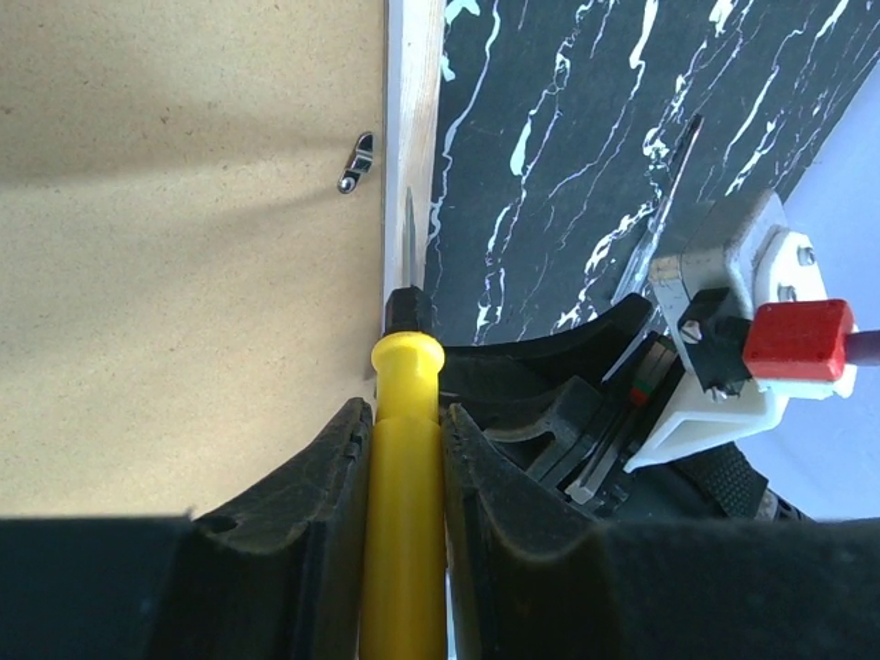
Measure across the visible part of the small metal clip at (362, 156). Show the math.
True size ~ 2.1 cm
Endpoints: (345, 193), (372, 136)
Size in pixels = sqrt((372 - 345)**2 + (193 - 136)**2) = 63 px
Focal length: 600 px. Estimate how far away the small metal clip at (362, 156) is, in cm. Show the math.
Distance = focal length * true size / size in pixels = 600 * 2.1 / 63 = 20.0 cm
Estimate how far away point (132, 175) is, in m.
0.163
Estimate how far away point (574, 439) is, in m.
0.181
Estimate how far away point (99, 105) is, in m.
0.147
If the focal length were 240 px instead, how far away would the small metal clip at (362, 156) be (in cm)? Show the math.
Distance = focal length * true size / size in pixels = 240 * 2.1 / 63 = 8.0 cm
